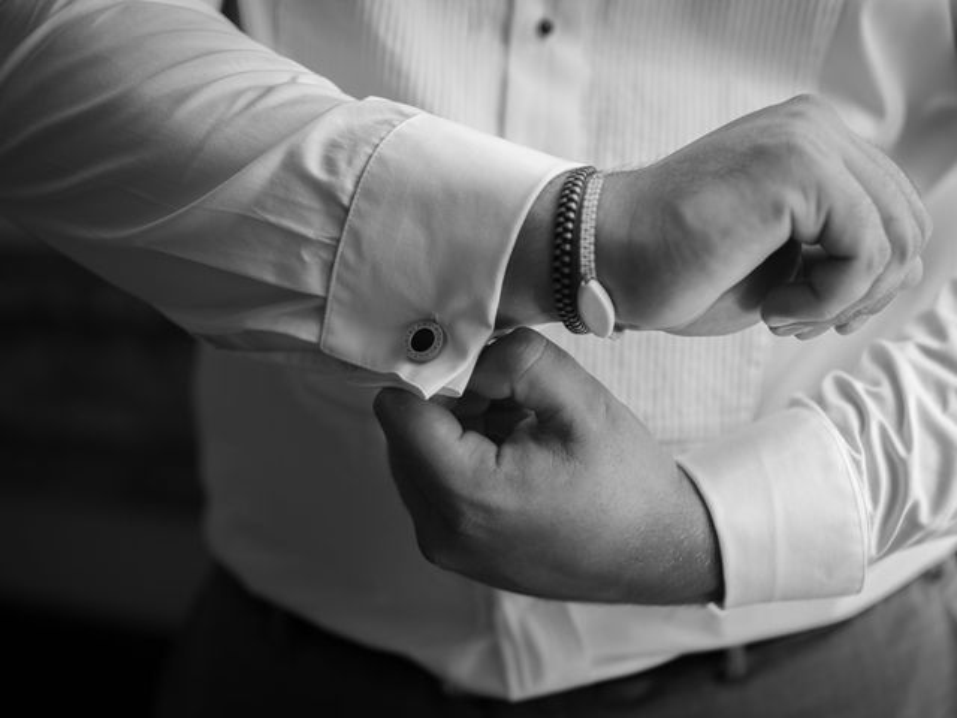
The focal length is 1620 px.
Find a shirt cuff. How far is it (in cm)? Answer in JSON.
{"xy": [428, 249], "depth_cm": 67.6}
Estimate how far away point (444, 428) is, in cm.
69.9
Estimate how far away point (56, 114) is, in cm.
72.8
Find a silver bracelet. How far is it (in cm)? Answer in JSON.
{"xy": [589, 283], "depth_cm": 65.0}
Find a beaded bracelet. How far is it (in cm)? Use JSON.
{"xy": [568, 250], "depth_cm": 65.4}
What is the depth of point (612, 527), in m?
0.72
